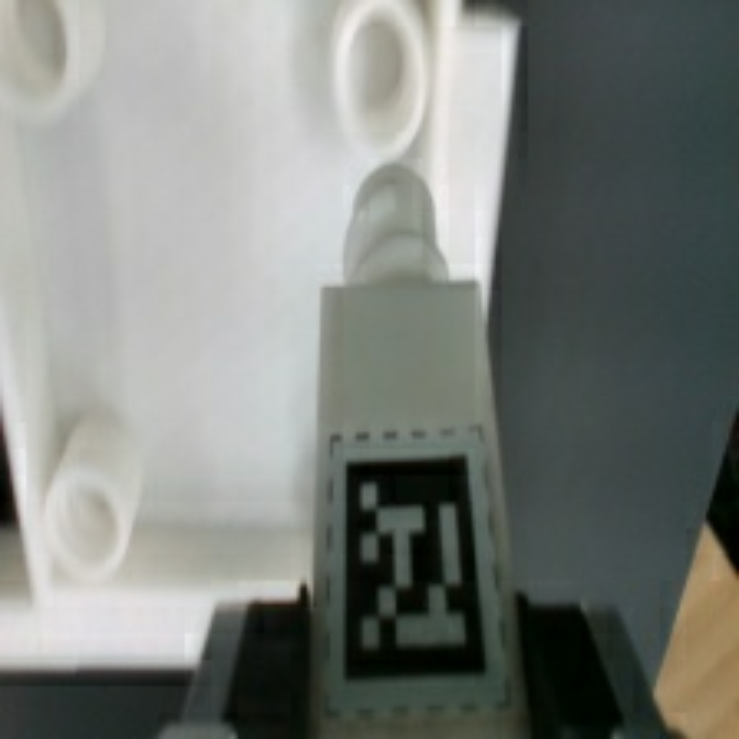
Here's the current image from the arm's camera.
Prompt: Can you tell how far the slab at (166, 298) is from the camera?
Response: About 222 mm

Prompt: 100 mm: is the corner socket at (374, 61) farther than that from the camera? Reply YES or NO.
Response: YES

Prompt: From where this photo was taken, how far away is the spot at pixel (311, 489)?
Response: About 254 mm

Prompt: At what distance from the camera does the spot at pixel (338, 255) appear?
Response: About 223 mm

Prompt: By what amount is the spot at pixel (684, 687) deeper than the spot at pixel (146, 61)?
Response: About 1183 mm

